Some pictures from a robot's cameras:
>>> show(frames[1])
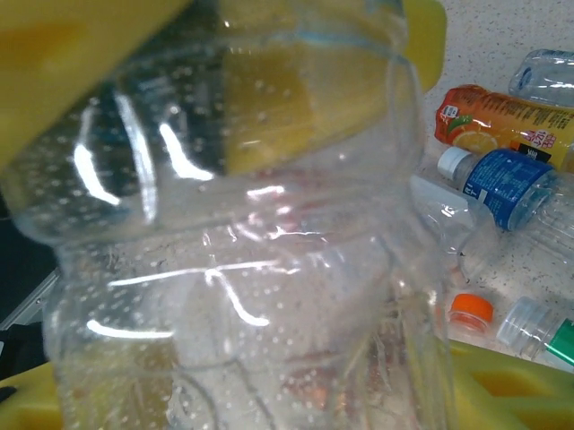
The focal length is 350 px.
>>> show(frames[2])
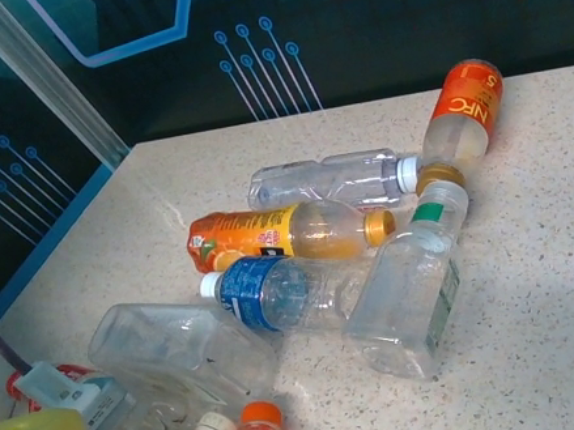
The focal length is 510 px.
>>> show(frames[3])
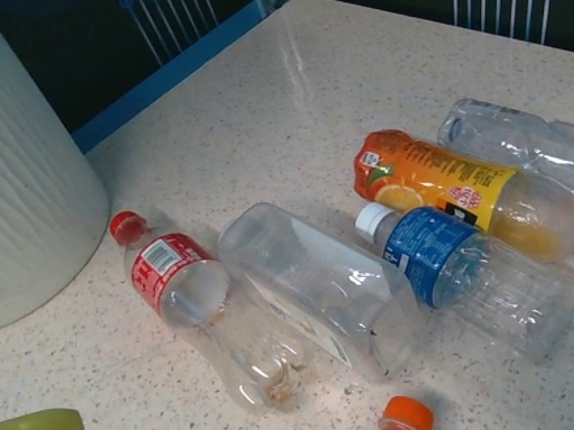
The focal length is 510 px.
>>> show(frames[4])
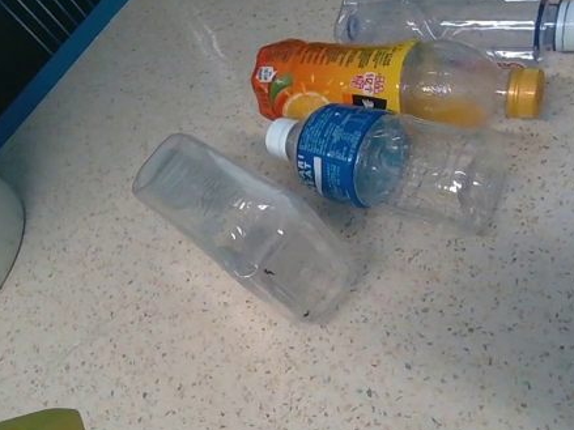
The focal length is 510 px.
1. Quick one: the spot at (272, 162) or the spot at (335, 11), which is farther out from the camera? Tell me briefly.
The spot at (335, 11) is more distant.
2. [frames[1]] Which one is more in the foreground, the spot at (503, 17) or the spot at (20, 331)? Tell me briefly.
I'd say the spot at (20, 331).
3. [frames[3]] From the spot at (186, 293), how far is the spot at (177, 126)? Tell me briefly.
Around 304 mm, point to point.
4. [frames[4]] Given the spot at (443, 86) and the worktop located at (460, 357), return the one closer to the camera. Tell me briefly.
Closer: the worktop located at (460, 357)
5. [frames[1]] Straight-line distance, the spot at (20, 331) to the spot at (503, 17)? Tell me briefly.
Around 691 mm, point to point.
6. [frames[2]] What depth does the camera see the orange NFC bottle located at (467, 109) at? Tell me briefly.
The depth is 453 mm.
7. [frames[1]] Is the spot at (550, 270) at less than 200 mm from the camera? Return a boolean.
false
